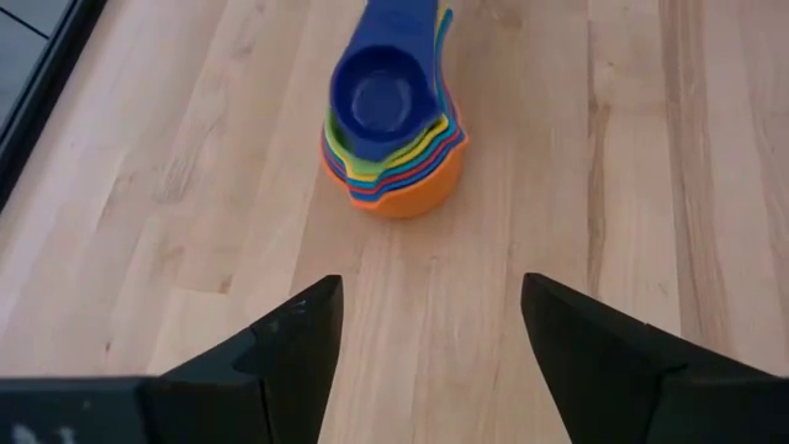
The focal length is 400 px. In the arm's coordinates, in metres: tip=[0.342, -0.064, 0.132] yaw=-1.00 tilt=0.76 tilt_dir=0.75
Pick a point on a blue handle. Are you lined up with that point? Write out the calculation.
Blue handle: at (385, 104)
Spot straight below the gripper: (457, 347)
Error right in the picture ≈ -0.030 m
Error up in the picture ≈ 0.130 m
Picture right, in the arm's axes = (cos(yaw), sin(yaw)) = (cos(-1.00), sin(-1.00)) = (0.540, -0.841)
Picture up, in the arm's axes = (-sin(yaw), cos(yaw)) = (0.841, 0.540)
Move = error right · picture right + error up · picture up = -0.030 · (0.540, -0.841) + 0.130 · (0.841, 0.540) = (0.093, 0.095) m
Target = tip + move = (0.342, -0.064) + (0.093, 0.095) = (0.435, 0.031) m
Length of the move = √(0.093² + 0.095²) = 0.133 m
Lined up (within 0.02 m)? 0.133 ≥ 0.02, so no
